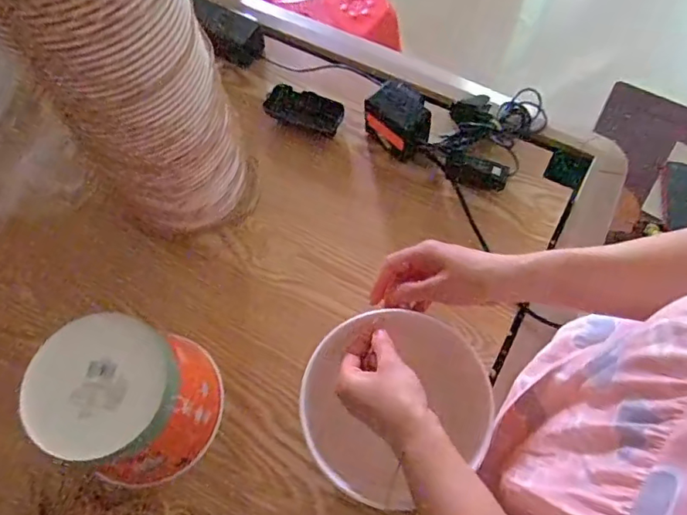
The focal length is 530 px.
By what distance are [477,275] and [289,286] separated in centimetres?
25.0

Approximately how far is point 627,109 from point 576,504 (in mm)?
1058

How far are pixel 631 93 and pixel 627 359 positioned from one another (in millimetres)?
1010

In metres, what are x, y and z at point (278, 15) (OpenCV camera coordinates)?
(-0.102, -0.382, 0.827)

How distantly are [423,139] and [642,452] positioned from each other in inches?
17.72

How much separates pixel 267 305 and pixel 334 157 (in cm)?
21.7

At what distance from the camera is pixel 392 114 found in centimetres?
66.1

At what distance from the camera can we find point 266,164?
0.69 m

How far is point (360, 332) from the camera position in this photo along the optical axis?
0.48 metres

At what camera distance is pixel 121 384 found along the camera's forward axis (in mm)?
474

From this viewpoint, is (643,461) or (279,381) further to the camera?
(279,381)

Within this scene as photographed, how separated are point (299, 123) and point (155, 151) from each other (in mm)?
236

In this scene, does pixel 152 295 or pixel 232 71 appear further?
pixel 232 71

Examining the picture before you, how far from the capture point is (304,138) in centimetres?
70.0

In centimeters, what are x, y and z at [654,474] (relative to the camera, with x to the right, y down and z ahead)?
(17.0, 11.9, 29.2)

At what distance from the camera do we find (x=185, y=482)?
0.54 metres

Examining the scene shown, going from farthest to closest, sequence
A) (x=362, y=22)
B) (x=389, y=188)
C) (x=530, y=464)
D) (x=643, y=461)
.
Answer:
1. (x=362, y=22)
2. (x=389, y=188)
3. (x=530, y=464)
4. (x=643, y=461)

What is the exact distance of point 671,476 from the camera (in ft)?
0.92

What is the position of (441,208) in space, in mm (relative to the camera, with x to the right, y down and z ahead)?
(124, -63, 665)

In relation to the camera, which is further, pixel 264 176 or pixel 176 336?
pixel 264 176

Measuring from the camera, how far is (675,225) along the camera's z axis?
41.21 inches

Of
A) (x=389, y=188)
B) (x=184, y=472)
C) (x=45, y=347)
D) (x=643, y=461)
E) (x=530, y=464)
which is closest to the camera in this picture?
(x=643, y=461)

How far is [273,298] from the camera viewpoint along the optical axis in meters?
0.63
